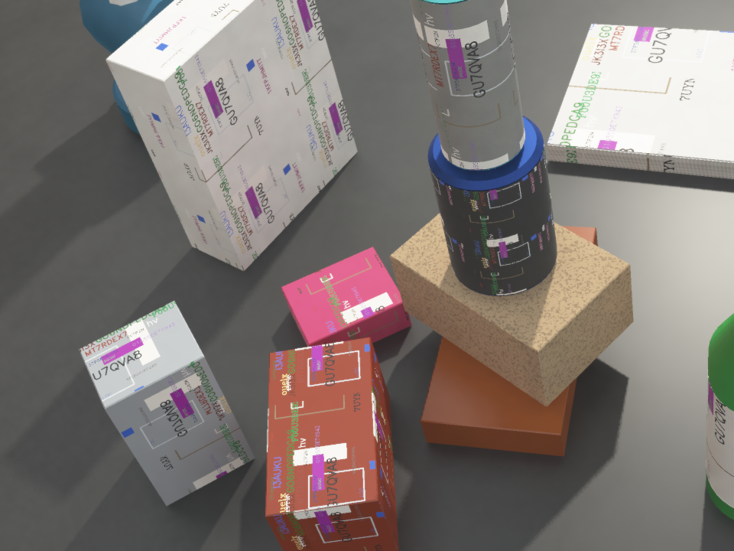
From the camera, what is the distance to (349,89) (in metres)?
1.134

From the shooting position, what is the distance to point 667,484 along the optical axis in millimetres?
791

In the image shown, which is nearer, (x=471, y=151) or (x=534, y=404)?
(x=471, y=151)

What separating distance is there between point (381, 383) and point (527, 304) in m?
0.126

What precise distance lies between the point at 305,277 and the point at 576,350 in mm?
240

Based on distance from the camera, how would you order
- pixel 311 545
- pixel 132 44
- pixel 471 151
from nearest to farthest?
pixel 471 151 → pixel 311 545 → pixel 132 44

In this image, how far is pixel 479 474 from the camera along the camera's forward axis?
2.707ft

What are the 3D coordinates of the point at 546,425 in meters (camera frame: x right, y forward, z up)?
(0.123, 0.807, -0.102)

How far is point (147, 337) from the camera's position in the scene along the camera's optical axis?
2.631 feet

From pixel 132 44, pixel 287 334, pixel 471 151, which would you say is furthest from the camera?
pixel 287 334

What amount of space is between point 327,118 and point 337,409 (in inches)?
12.50

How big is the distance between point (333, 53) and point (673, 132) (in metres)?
0.362

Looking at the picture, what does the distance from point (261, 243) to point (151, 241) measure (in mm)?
110

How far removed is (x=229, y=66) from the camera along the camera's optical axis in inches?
35.36

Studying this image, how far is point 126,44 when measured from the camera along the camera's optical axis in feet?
2.913

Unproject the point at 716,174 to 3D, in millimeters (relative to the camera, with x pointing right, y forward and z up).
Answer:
(284, 961, 82)

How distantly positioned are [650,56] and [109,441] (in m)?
0.570

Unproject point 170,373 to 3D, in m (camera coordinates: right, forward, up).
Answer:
(-0.129, 0.777, -0.065)

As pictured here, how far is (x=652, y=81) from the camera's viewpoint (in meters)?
1.026

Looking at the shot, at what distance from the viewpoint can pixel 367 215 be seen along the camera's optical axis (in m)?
1.016

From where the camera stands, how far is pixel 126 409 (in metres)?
0.778

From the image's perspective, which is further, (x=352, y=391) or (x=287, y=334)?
(x=287, y=334)

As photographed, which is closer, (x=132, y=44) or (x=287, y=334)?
(x=132, y=44)
